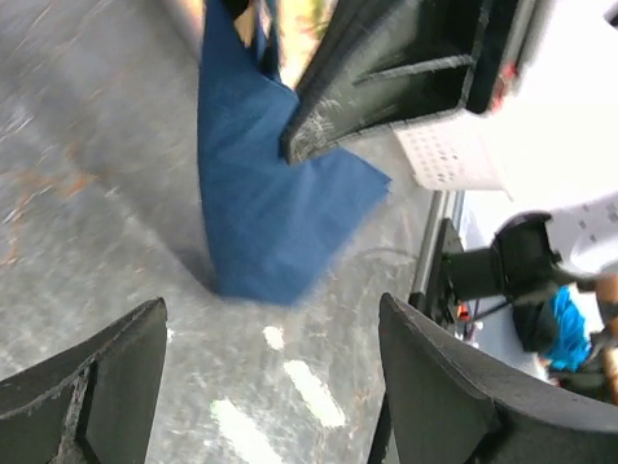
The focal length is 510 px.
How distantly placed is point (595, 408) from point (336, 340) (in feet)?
1.07

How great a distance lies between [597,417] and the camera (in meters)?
0.07

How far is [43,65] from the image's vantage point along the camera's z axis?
228 mm

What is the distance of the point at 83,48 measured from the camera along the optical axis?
25.0cm

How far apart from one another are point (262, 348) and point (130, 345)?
0.21 meters

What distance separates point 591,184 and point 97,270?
2.784 feet

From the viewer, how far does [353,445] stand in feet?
1.25

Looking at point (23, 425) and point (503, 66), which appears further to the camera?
point (503, 66)

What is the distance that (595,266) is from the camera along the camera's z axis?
0.53 metres

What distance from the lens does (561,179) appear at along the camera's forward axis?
869 mm

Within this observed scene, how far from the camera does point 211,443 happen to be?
262 millimetres

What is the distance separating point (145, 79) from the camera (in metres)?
0.28

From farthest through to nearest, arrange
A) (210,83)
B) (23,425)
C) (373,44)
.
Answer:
(373,44) > (210,83) > (23,425)

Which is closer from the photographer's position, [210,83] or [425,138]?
[210,83]

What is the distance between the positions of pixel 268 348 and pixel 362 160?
145mm

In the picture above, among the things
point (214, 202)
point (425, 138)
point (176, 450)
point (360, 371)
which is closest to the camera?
point (214, 202)

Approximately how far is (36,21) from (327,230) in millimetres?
169

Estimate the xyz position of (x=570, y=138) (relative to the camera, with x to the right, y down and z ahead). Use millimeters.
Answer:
(409, -147, 822)

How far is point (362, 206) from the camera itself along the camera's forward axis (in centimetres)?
26.0

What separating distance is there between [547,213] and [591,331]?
3.670ft

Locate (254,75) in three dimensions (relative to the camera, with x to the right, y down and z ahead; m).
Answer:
(-0.016, -0.046, 0.151)

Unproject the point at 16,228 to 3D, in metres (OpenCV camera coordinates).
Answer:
(-0.119, -0.001, 0.198)
